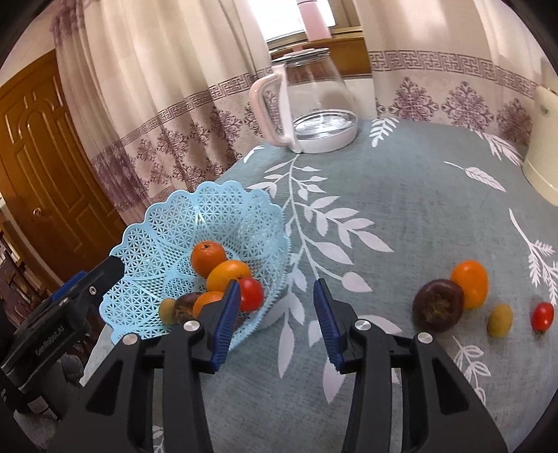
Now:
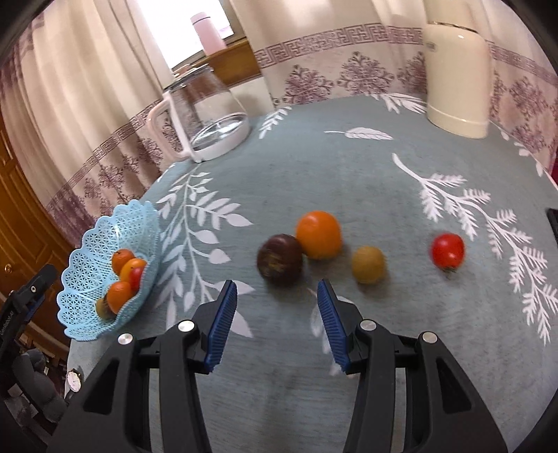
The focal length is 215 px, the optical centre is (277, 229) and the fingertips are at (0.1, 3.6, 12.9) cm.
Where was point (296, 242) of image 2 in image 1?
[461, 292]
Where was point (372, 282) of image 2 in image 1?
[499, 336]
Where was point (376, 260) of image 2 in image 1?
[510, 319]
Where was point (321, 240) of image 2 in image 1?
[477, 293]
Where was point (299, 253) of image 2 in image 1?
[461, 304]
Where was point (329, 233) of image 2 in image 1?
[481, 286]
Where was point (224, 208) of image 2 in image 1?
[353, 221]
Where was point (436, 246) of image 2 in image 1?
[537, 311]
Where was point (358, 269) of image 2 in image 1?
[499, 325]
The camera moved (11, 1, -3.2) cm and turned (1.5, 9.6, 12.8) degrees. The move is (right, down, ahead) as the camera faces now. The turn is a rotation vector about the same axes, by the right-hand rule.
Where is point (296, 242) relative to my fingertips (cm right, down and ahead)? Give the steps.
In image 1: (461, 292)
Lens distortion: too large to triangulate
Depth ≈ 16.3 cm
Right of the camera = (x - centre x) × depth / focal length = (296 - 277) × 16.3 / 215 = 1.4 cm
Down from the camera = (y - centre y) × depth / focal length = (242 - 229) × 16.3 / 215 = 1.0 cm
From the fingertips = (right, down, depth) - fingertips = (1.4, 1.0, 16.3) - (0.1, 3.6, 12.9) = (1.3, -2.6, 3.4) cm
Between the fingers? no
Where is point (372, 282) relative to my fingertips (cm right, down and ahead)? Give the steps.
In image 1: (499, 336)
Lens distortion: too large to triangulate
Depth ≈ 14.1 cm
Right of the camera ≈ 6.9 cm
Down from the camera ≈ 3.8 cm
From the fingertips = (right, down, depth) - fingertips = (6.9, 3.8, 14.1) - (0.1, 3.6, 12.9) = (6.8, 0.2, 1.2) cm
Between the fingers? no
